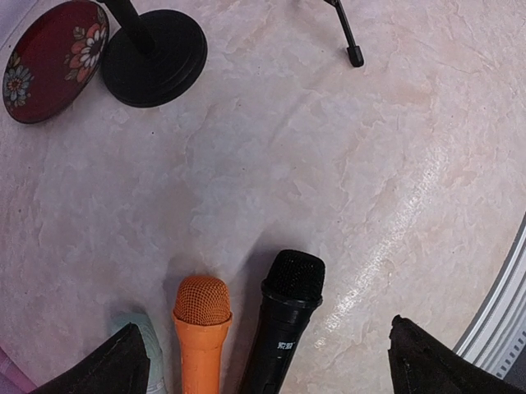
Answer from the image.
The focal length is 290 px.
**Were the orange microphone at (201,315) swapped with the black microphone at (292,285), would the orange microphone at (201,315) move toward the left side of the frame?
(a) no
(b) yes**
a

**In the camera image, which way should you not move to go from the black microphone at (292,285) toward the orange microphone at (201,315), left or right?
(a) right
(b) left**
a

